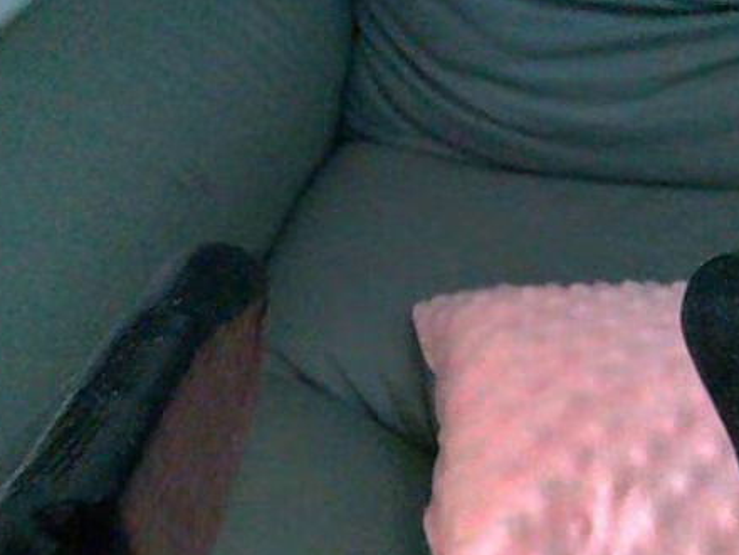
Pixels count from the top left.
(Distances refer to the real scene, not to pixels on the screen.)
the point at (410,138) to the point at (108,7) dist = 0.253 m
lens-to-point at (108,7) distance = 0.438 m
the point at (410,138) range from camera = 0.582 m
the point at (350,362) z distance from camera = 0.420 m
the point at (173,199) compared to the point at (309,133), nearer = The point at (173,199)
distance camera to the point at (625,342) = 0.309 m
the point at (613,69) camera distance = 0.511 m
